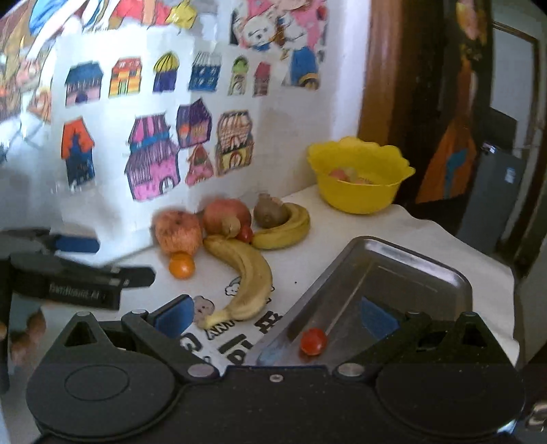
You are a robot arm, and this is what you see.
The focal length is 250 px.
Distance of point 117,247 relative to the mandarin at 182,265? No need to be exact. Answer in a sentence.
From the mandarin at 182,265 to point 117,247 it is 4 inches.
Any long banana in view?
yes
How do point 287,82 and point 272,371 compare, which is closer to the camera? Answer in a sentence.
Between point 287,82 and point 272,371, the one more in the foreground is point 272,371.
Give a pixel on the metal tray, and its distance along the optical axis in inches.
410,266, 14 inches
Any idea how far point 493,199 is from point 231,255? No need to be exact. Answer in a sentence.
Point 493,199 and point 231,255 sit about 74 inches from each other.
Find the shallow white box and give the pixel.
No shallow white box in view, so I can't say.
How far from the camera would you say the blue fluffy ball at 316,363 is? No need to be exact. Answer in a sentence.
The camera can't see the blue fluffy ball from here.
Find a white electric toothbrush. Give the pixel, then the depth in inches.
There isn't a white electric toothbrush in this view.
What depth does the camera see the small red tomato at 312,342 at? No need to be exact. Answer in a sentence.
The small red tomato at 312,342 sits 9 inches from the camera.
